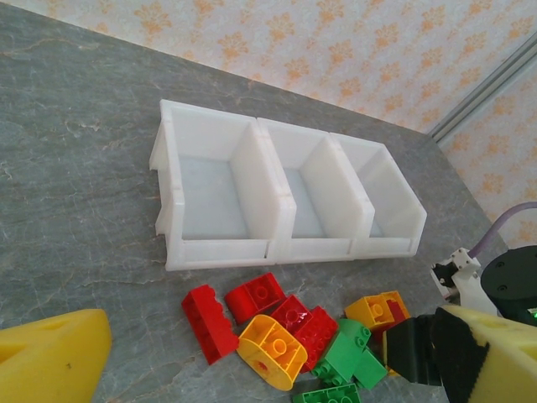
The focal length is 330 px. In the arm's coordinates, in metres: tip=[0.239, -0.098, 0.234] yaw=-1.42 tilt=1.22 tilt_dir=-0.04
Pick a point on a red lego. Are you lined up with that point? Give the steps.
Red lego: pixel (211, 327)
Going straight down, the gripper lands: below the image
Offset right in the image ≈ 0.044 m
Offset up in the image ≈ 0.072 m
Image right, in the arm's axes = (cos(yaw), sin(yaw)) = (cos(-1.42), sin(-1.42)) = (0.150, -0.989)
Image up, in the arm's axes = (-sin(yaw), cos(yaw)) = (0.989, 0.150)
Move = offset right · image right + offset up · image up = 0.044 · (0.150, -0.989) + 0.072 · (0.989, 0.150) = (0.078, -0.033) m
New position = tip + move = (0.239, -0.098) + (0.078, -0.033) = (0.317, -0.131) m
Distance to move = √(0.078² + (-0.033)²) = 0.085 m
Lined up (within 0.02 m)? 0.085 ≥ 0.02, so no
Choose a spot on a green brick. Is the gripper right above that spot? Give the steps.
Green brick: pixel (334, 368)
Going straight down, the gripper lands: below the image
Offset right in the image ≈ 0.170 m
Offset up in the image ≈ 0.053 m
Image right, in the arm's axes = (cos(yaw), sin(yaw)) = (cos(-1.42), sin(-1.42)) = (0.150, -0.989)
Image up, in the arm's axes = (-sin(yaw), cos(yaw)) = (0.989, 0.150)
Move = offset right · image right + offset up · image up = 0.170 · (0.150, -0.989) + 0.053 · (0.989, 0.150) = (0.078, -0.160) m
New position = tip + move = (0.239, -0.098) + (0.078, -0.160) = (0.317, -0.258) m
Distance to move = √(0.078² + (-0.160)²) = 0.178 m
Lined up (within 0.02 m)? 0.178 ≥ 0.02, so no
